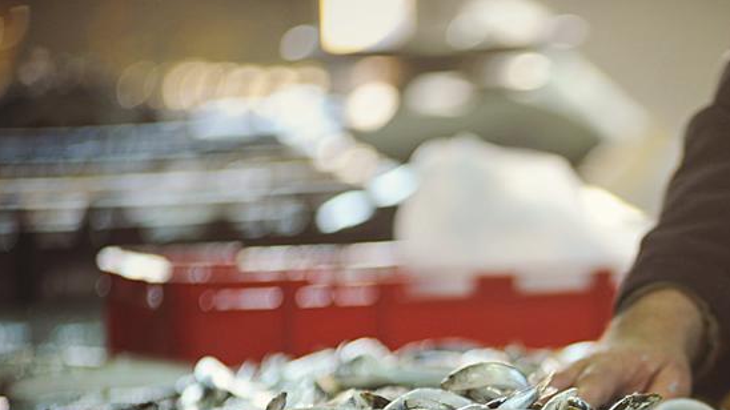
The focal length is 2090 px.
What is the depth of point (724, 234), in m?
1.75
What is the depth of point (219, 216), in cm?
334.2
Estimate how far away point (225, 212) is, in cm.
336.0
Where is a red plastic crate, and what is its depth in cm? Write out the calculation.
Pixel: (324, 305)
Edge pixels: (107, 297), (610, 309)
Apparent size = sqrt((610 - 107)^2 + (309 - 297)^2) = 503 px
Physical size ≈ 55.2 cm
Depth = focal length * physical size / apparent size = 2090 * 55.2 / 503 = 229.4 cm
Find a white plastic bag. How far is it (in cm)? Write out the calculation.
Pixel: (508, 220)
Edge pixels: (400, 206), (640, 237)
Apparent size = sqrt((640 - 400)^2 + (237 - 206)^2) = 242 px
Physical size ≈ 29.9 cm
Depth = focal length * physical size / apparent size = 2090 * 29.9 / 242 = 258.2 cm
